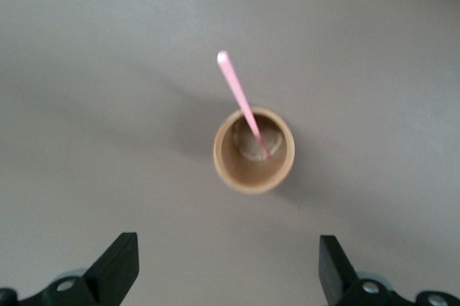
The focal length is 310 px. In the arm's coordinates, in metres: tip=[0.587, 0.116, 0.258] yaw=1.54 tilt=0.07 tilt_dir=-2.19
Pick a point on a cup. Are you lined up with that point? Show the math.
Cup: at (244, 168)
Where the gripper would land: (253, 159)
Offset right in the picture ≈ -0.010 m
Offset up in the picture ≈ -0.005 m
Picture right, in the arm's axes = (cos(yaw), sin(yaw)) = (cos(1.54), sin(1.54)) = (0.031, 1.000)
Picture up, in the arm's axes = (-sin(yaw), cos(yaw)) = (-1.000, 0.031)
Move = offset right · picture right + offset up · picture up = -0.010 · (0.031, 1.000) + (-0.005) · (-1.000, 0.031) = (0.005, -0.010) m
New position = tip + move = (0.587, 0.116) + (0.005, -0.010) = (0.592, 0.106) m
Length of the move = √(0.005² + (-0.010)²) = 0.011 m
Lined up (within 0.02 m)? 0.011 < 0.02, so yes
